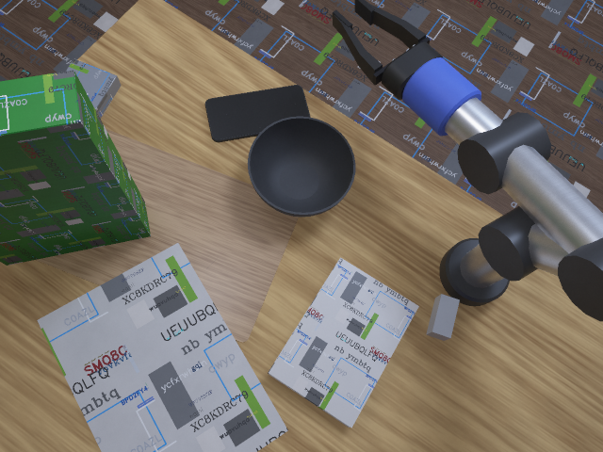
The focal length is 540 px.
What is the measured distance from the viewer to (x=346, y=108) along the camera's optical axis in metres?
1.572

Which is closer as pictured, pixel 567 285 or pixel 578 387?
pixel 567 285

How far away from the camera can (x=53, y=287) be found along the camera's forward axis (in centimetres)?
73.7

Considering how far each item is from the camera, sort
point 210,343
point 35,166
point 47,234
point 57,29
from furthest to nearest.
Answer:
point 57,29 > point 210,343 > point 47,234 > point 35,166

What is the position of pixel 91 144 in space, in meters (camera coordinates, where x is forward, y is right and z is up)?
(0.504, -0.196, 0.076)

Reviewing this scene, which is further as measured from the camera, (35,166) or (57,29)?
(57,29)

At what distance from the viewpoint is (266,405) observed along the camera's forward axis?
27.79 inches

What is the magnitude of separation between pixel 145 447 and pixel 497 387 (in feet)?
1.543

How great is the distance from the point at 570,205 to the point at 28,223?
0.595 meters

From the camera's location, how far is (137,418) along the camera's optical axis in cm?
68.9

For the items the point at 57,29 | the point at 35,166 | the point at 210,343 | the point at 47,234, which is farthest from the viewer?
the point at 57,29

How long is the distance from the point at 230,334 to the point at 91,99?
0.405 meters

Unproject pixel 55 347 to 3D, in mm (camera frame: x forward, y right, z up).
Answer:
(710, -324, -160)

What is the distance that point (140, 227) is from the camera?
0.727 meters

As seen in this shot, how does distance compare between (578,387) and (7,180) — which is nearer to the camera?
(7,180)

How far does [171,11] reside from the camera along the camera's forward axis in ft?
2.953

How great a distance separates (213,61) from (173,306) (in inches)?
15.79

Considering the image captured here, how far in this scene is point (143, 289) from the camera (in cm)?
74.3

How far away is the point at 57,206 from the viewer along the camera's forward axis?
0.608 meters

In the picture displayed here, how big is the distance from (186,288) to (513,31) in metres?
1.453

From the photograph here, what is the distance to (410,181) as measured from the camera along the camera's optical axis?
83.0cm

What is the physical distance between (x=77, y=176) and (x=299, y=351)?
35.1cm

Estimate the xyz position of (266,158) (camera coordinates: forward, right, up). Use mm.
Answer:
(799, -52, 100)
